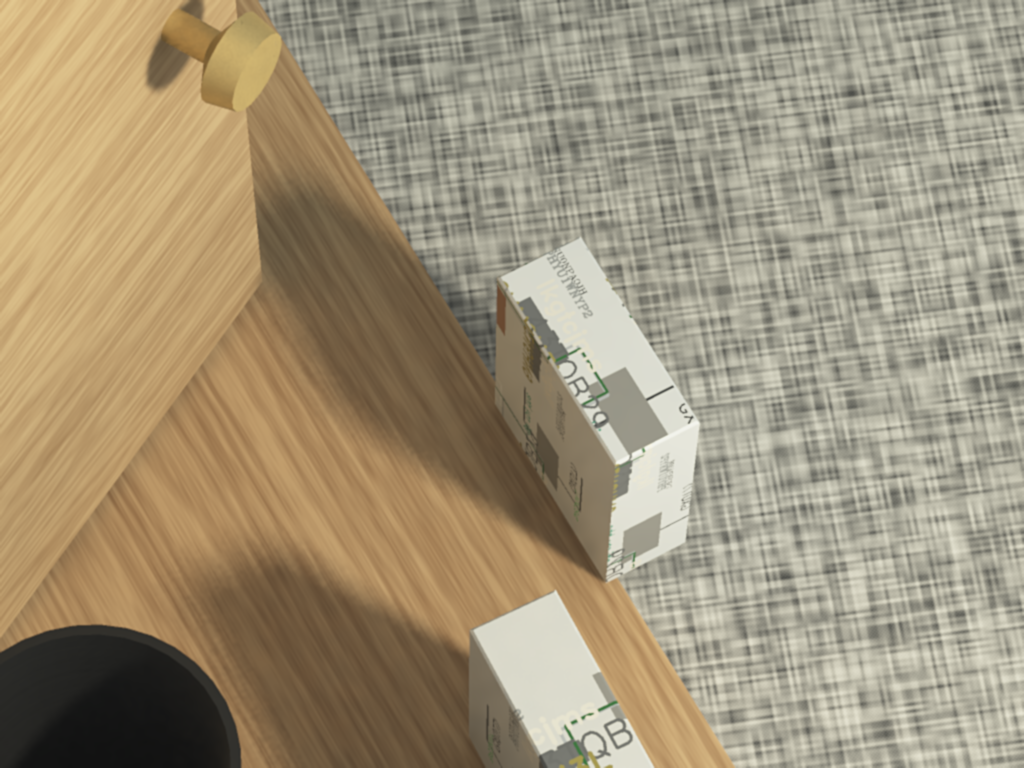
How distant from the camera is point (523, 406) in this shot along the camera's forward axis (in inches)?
50.00

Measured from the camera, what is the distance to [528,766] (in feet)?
3.882

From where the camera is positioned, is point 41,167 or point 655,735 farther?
point 655,735

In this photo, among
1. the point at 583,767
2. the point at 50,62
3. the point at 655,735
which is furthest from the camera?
the point at 655,735

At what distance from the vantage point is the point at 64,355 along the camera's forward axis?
3.892 feet

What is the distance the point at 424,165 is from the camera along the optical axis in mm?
1344

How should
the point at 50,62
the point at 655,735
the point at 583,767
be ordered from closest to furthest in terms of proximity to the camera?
1. the point at 50,62
2. the point at 583,767
3. the point at 655,735

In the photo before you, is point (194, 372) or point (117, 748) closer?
point (117, 748)

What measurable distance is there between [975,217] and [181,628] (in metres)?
0.289

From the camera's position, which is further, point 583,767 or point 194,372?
point 194,372

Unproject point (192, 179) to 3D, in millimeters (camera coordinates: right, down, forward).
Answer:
(-93, -60, 1208)

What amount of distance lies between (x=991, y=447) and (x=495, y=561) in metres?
0.161

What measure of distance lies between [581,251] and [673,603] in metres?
0.121

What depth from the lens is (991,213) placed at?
4.391 feet

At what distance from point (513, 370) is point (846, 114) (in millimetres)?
166

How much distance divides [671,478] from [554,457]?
0.047 meters

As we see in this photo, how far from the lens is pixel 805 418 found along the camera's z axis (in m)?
1.306

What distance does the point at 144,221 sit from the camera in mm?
1189

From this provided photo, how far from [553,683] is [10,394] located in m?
0.173

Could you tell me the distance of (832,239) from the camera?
1.334 metres

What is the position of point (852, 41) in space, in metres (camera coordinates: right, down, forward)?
(0.112, -0.113, 1.366)

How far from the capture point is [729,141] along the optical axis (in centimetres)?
134.9

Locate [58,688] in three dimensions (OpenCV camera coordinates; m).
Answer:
(-0.128, 0.086, 1.170)
